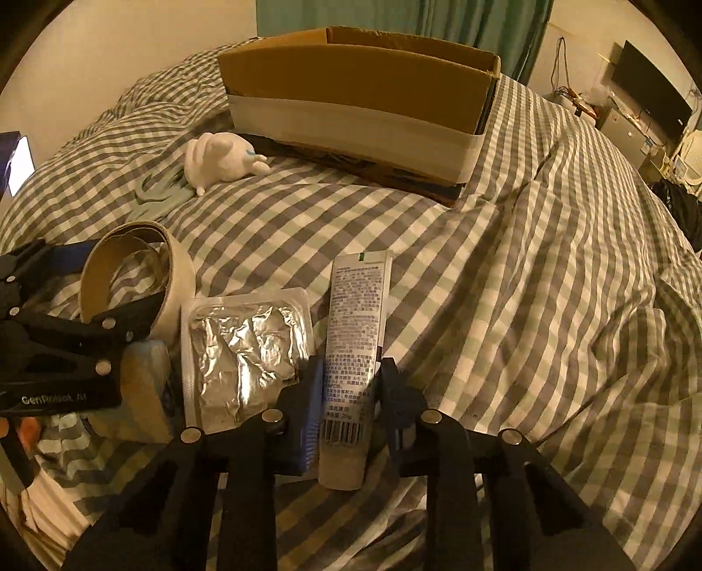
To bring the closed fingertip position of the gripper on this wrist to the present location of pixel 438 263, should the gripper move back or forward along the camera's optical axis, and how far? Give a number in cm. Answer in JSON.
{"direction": "forward", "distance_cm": 2.7}

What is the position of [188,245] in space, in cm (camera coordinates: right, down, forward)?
(-10.6, -3.2, 15.3)

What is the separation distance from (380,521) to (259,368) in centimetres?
8.7

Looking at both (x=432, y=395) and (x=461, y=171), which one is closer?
(x=432, y=395)

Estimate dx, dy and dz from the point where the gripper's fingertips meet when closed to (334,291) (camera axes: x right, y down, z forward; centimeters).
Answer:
(-0.9, -3.8, 0.4)

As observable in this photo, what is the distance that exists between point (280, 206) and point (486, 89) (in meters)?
0.15

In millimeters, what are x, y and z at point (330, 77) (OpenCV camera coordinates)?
(-14, -143, 136)

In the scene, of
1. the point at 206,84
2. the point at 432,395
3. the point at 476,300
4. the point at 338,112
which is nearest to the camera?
the point at 432,395

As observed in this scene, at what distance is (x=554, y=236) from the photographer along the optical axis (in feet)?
0.56

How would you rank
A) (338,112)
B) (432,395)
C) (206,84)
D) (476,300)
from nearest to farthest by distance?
(432,395), (476,300), (338,112), (206,84)

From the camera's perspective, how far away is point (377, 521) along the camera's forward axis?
81mm

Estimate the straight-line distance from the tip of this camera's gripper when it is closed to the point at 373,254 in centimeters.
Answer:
5.8

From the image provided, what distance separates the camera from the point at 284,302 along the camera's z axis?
0.432ft

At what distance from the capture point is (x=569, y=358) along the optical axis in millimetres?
125

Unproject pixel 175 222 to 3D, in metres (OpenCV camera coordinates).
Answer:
(-0.133, -0.054, 0.169)

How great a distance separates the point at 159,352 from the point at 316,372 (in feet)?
0.28

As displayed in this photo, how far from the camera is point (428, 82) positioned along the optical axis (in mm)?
117

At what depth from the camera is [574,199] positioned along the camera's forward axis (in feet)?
0.65

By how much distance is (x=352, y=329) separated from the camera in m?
0.12

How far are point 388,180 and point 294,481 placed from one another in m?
0.21

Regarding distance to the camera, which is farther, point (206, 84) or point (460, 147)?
point (206, 84)

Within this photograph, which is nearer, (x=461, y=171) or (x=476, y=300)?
(x=476, y=300)

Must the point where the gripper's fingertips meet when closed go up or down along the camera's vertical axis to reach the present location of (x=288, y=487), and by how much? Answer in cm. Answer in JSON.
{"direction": "down", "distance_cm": 5.4}

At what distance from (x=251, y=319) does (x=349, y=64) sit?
0.533 feet

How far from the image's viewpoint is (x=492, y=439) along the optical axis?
66mm

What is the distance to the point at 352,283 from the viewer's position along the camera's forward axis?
0.432 ft

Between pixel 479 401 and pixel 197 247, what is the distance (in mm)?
186
